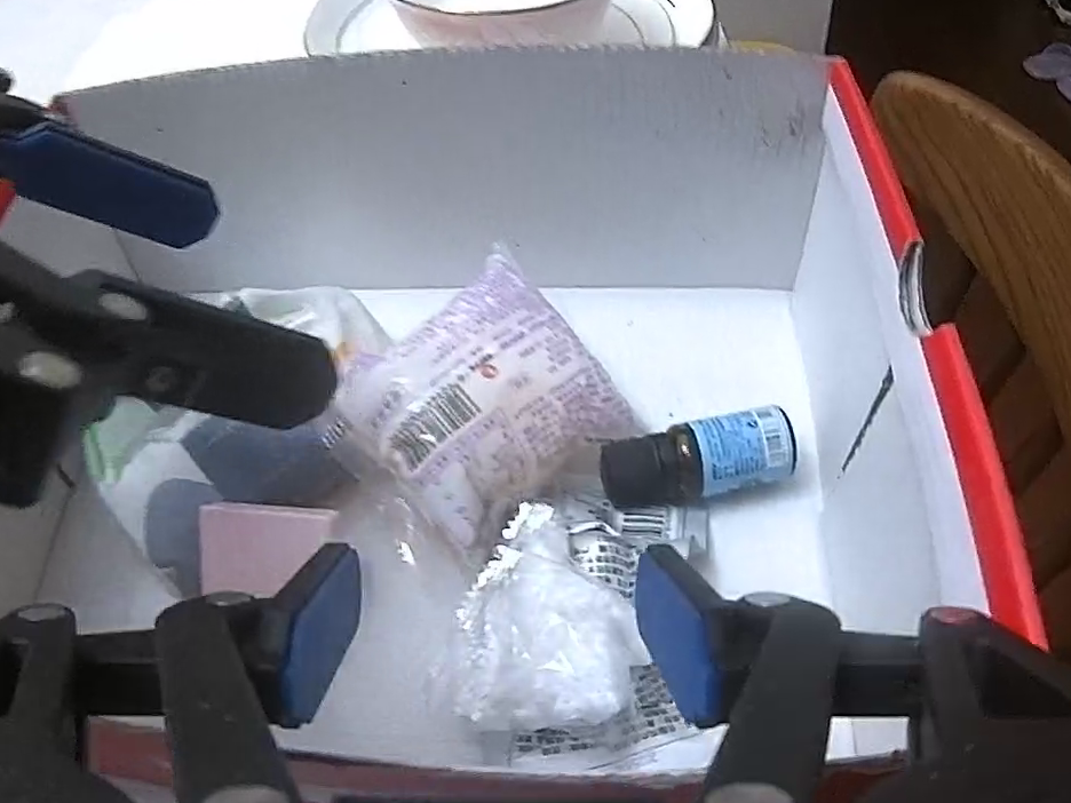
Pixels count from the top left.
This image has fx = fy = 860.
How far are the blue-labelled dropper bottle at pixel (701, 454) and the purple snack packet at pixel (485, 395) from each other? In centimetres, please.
about 7.1 cm

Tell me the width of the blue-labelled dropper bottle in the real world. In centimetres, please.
about 2.6 cm

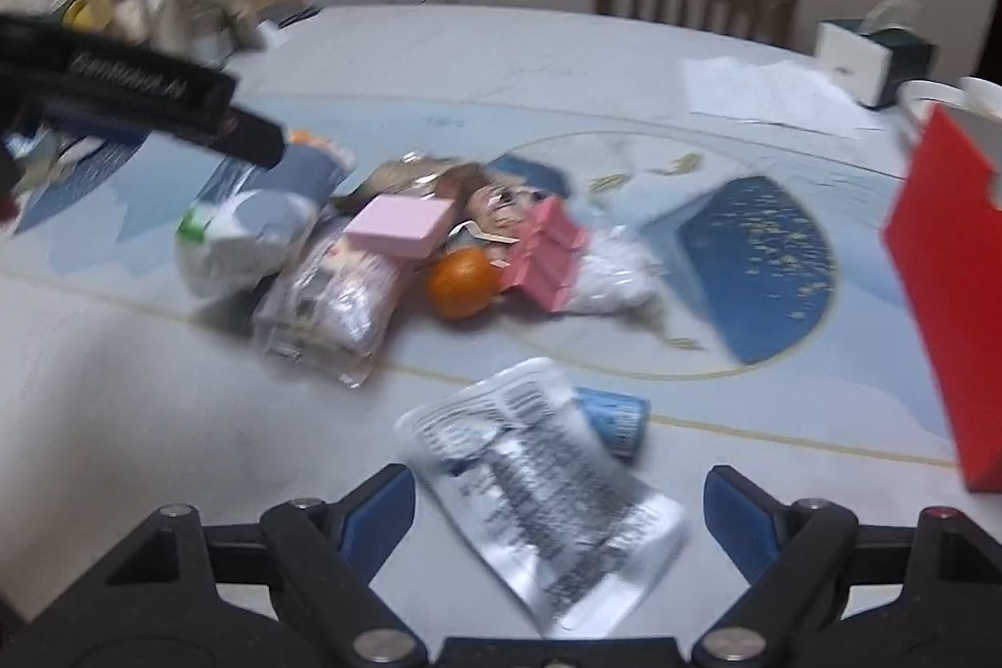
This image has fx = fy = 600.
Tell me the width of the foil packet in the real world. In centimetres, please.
about 6.2 cm

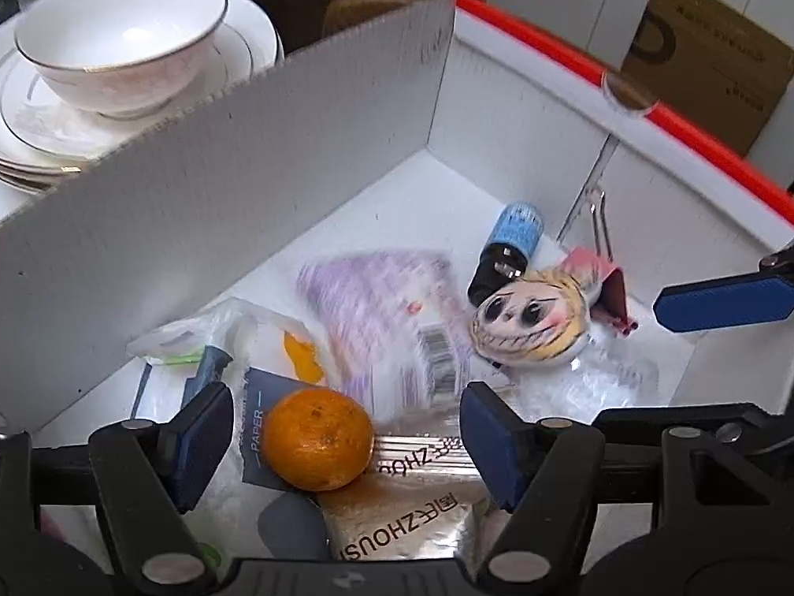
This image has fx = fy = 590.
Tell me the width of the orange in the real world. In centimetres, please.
about 3.9 cm

